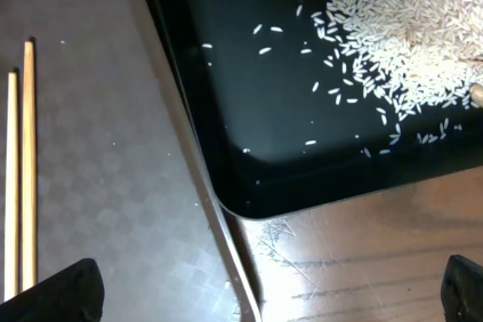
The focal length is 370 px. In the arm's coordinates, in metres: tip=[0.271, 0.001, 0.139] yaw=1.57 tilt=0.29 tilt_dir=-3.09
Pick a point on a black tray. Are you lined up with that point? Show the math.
Black tray: pixel (259, 112)
Going straight down, the gripper lands at: (269, 176)
Offset right in the image ≈ -0.007 m
Offset up in the image ≈ 0.042 m
Image right, in the arm's axes = (cos(yaw), sin(yaw)) = (cos(1.57), sin(1.57)) = (0.001, 1.000)
Image up, in the arm's axes = (-sin(yaw), cos(yaw)) = (-1.000, 0.001)
Move = offset right · image right + offset up · image up = -0.007 · (0.001, 1.000) + 0.042 · (-1.000, 0.001) = (-0.042, -0.007) m
Target = tip + move = (0.271, 0.001) + (-0.042, -0.007) = (0.229, -0.006) m
Distance to move = √((-0.042)² + (-0.007)²) = 0.043 m
Lined up (within 0.02 m)? 0.043 ≥ 0.02, so no
